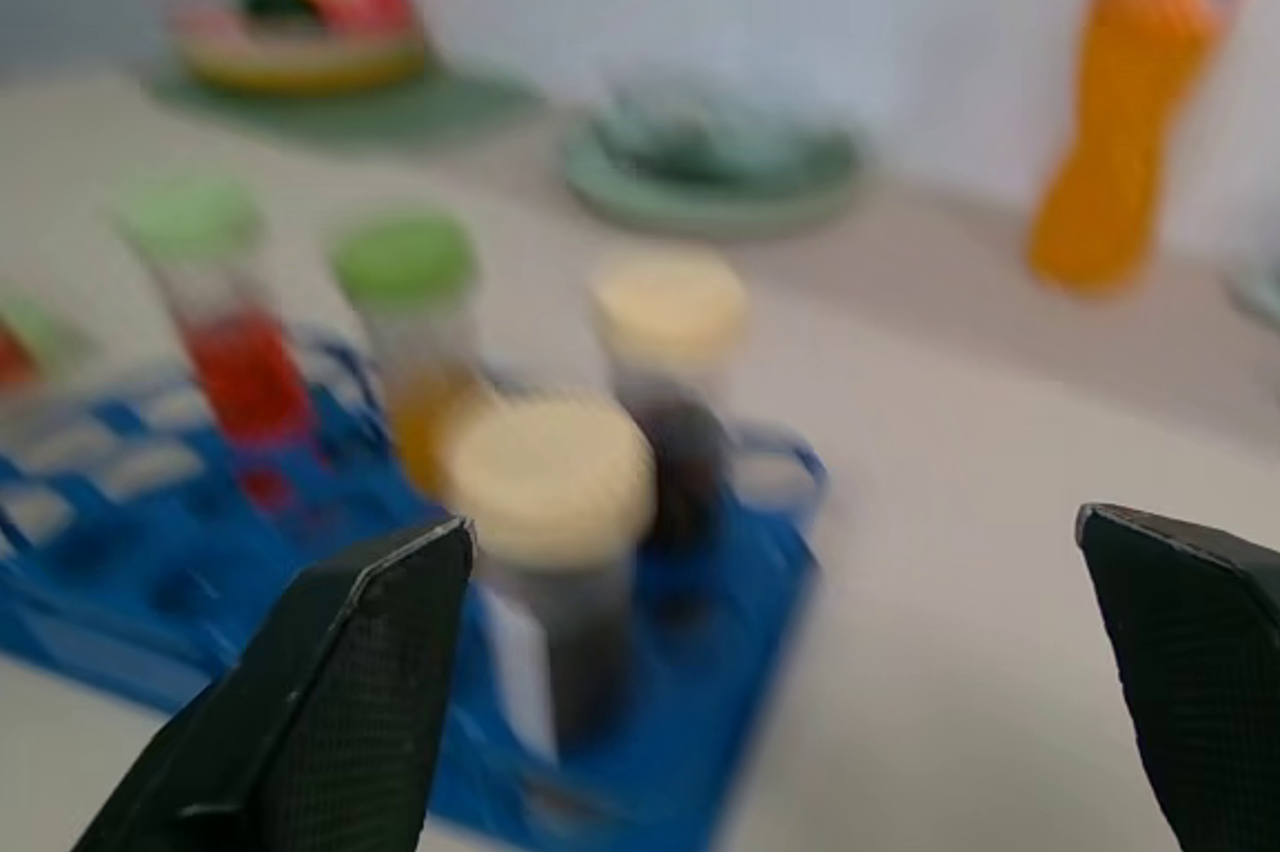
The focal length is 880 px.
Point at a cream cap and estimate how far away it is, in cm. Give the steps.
Location: (553, 475)
Edge pixels: (444, 487), (650, 478)
Apparent size = sqrt((650 - 444)**2 + (487 - 478)**2) = 206 px
True size ~ 3.5 cm
Distance = focal length * true size / apparent size = 880 * 3.5 / 206 = 15.0 cm
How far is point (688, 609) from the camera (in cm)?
22.4
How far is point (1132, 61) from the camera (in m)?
0.396
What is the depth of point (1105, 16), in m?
0.397
